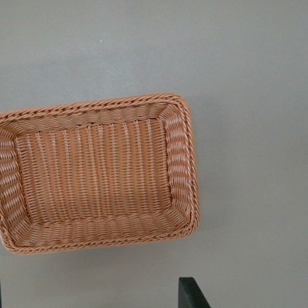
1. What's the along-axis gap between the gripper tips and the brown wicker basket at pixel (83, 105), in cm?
33.6 centimeters
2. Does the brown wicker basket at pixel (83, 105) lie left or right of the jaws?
Left
